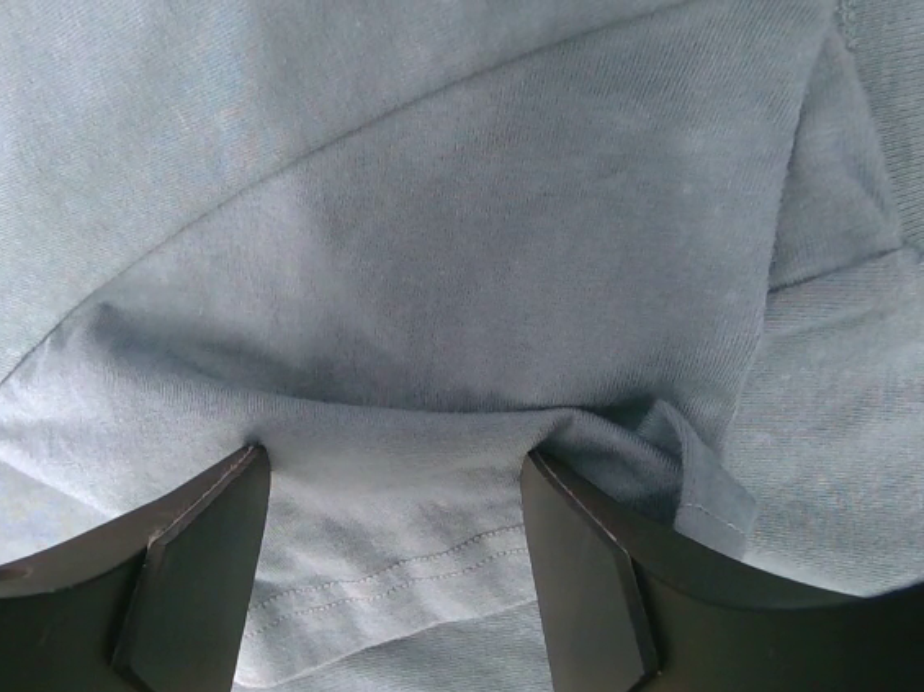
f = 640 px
Question: Is the gripper going to be short of the cloth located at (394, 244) even after moving 6 cm in the direction it points? Answer yes or no.
Answer: No

Question: What is the lateral distance, with direction, from the gripper tips to the cloth?
Answer: Right by 0.1 cm

